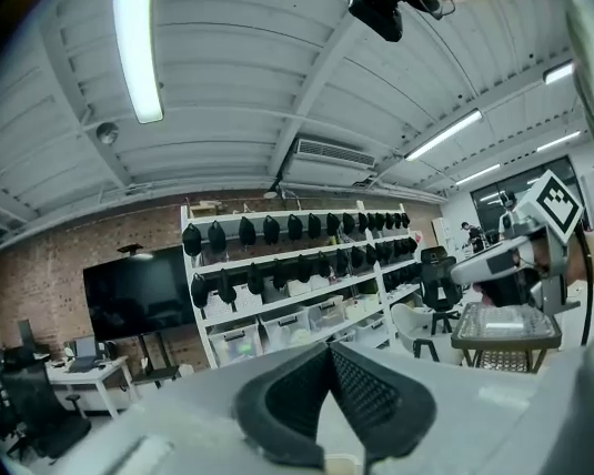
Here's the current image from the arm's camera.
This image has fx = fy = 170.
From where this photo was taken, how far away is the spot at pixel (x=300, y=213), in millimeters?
The spot at pixel (x=300, y=213) sits about 1684 millimeters away.
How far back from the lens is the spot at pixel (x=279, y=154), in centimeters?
196.9 centimeters from the camera.
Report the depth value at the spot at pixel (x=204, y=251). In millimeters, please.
I'd say 1870 millimeters.
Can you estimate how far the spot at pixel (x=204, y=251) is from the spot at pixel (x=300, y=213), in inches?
roughly 46.7 inches
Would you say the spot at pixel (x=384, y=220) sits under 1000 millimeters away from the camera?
No
